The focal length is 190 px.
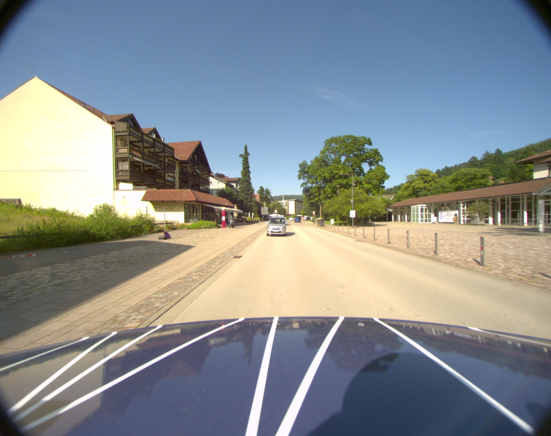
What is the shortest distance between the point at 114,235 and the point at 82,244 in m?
1.64

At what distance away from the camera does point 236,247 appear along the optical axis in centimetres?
1132

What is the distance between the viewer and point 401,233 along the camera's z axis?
56.1 ft

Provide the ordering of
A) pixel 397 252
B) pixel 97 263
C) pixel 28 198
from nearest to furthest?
pixel 97 263, pixel 397 252, pixel 28 198

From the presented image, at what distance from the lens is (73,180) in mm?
23515

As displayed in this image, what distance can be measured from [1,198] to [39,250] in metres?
24.7

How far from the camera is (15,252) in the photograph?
9013mm

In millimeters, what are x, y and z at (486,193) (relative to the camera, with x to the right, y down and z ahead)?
(25849, -3308, 23791)

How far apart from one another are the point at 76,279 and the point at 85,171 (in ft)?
87.2

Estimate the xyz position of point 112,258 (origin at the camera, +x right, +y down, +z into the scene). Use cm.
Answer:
(-662, 154, 779)

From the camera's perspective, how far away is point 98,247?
427 inches

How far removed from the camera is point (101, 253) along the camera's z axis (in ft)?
29.2

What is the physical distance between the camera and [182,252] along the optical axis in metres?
9.30

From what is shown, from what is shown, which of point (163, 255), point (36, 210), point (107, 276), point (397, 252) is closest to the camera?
point (107, 276)

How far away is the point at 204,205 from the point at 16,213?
17260mm

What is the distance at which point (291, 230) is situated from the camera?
76.0 ft

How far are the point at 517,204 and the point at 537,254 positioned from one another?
2272 cm

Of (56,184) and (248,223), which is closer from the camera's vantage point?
(56,184)

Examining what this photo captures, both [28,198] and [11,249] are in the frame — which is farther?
[28,198]

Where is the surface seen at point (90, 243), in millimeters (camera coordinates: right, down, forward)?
(-11758, 1482, 12198)

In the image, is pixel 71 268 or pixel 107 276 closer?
pixel 107 276

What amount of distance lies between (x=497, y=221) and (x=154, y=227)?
37085mm

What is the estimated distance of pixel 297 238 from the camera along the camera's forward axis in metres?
14.6
